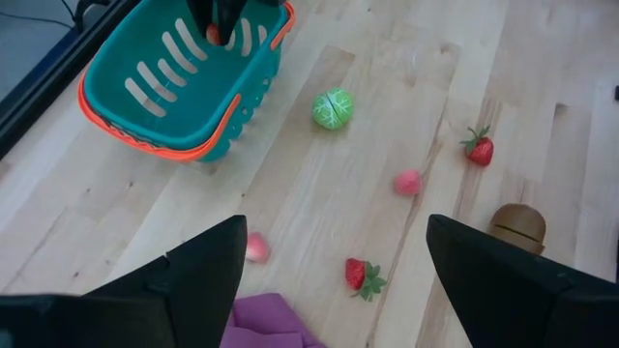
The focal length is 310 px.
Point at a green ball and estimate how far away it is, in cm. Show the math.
Position in the image: (334, 104)
Opposite edges: (318, 123), (348, 92)
Apparent size = √((348 - 318)² + (123 - 92)²) = 43 px
Real size ≈ 5.3 cm
Distance = focal length · real size / apparent size = 310 · 5.3 / 43 = 38.2 cm
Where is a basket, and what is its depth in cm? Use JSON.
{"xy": [172, 88], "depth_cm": 42.5}
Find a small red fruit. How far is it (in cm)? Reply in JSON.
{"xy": [478, 146], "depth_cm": 37.4}
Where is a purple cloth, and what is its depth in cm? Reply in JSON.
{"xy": [265, 325], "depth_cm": 30.6}
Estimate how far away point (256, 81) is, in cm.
34.7
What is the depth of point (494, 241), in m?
0.08
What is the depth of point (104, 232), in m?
0.36
